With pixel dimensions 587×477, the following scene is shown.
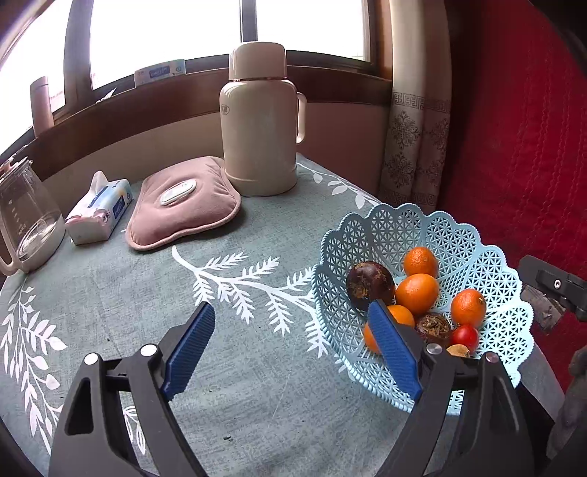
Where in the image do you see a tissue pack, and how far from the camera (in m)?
(99,213), 0.252 m

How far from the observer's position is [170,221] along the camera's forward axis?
0.837 ft

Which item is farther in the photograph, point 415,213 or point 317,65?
point 317,65

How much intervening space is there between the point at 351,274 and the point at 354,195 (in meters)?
0.195

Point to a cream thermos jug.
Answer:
[261, 125]

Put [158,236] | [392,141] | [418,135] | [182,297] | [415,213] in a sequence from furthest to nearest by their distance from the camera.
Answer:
[392,141] > [418,135] > [158,236] > [415,213] > [182,297]

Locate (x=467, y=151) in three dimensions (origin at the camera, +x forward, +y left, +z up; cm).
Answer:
(65.6, -71.6, 37.0)

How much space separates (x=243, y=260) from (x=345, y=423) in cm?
18.6

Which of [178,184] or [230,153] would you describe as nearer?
[178,184]

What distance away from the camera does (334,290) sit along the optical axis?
0.584 feet

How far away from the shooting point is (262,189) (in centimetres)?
34.7

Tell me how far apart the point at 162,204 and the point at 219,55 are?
20.90 inches

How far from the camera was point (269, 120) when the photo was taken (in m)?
0.289

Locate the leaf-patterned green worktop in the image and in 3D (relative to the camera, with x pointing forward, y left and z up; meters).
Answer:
[228, 301], at (0.199, 0.059, -0.055)

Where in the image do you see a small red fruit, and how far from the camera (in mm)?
[465,336], 134 mm

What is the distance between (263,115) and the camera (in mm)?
281

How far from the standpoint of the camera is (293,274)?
22.8cm

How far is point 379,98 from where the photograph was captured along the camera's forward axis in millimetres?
675

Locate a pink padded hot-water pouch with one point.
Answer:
[183,204]

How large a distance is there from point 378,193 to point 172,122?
0.841 m

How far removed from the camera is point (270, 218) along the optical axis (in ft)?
0.974

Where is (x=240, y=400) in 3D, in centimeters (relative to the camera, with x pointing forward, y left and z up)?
(13.1, 3.6, -11.4)

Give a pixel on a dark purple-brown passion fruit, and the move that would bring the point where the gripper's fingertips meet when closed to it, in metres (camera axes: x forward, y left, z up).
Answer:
[369, 284], offset (0.030, -0.059, 0.003)
